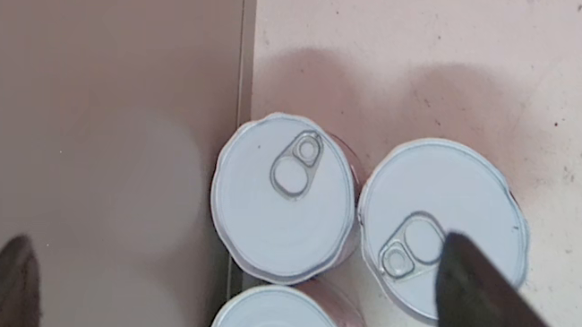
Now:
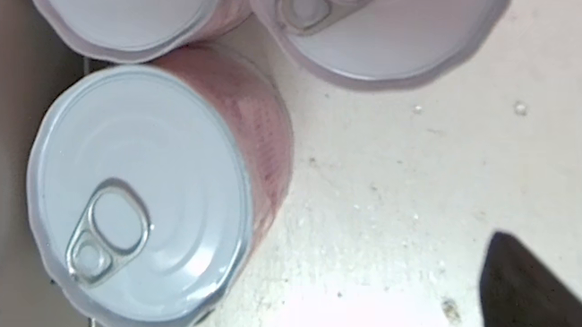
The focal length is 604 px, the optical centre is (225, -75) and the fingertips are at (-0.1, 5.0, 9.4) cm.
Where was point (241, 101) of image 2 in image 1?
[347, 323]
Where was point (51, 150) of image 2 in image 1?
out of view
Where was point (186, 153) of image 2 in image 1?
out of view
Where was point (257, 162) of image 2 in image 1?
out of view
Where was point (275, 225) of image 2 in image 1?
out of view
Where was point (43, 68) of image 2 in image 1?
[218, 283]
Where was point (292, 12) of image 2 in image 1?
[388, 264]
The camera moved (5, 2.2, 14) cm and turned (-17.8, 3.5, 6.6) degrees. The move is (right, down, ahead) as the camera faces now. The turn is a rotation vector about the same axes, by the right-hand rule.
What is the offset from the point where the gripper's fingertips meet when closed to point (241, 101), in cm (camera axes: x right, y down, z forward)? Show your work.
In image 1: (347, 323)
Lens distortion: small
Without the rotation = (347, 323) rotated by (17.8, -3.5, -6.6) degrees = (324, 79)
Disparity in x = 324 - 241 = 83 px
Pixels from centre = 324 - 225 = 99 px
Depth = (focal length * move right - pixels from centre * move ahead) / disparity = (604 * 5 - 99 * 14) / 83 = (3020 - 1386) / 83 = 1634 / 83 = 19.7 cm
Right of the camera ≈ 0.5 cm
Down from the camera ≈ 5.4 cm
From the fingertips = (right, down, depth) - fingertips = (0.5, 5.4, 19.7) - (-0.1, 5.0, 9.4) = (0.6, 0.4, 10.3) cm
Between the fingers? no
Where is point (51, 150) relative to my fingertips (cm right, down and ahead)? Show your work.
In image 1: out of view, so can't triangulate
Depth by eye ≈ 19.2 cm
Right of the camera ≈ -5.5 cm
Down from the camera ≈ 6.7 cm
From the fingertips = (right, down, depth) - fingertips = (-5.5, 6.7, 19.2) - (-0.1, 5.0, 9.4) = (-5.4, 1.7, 9.8) cm
Between the fingers? no
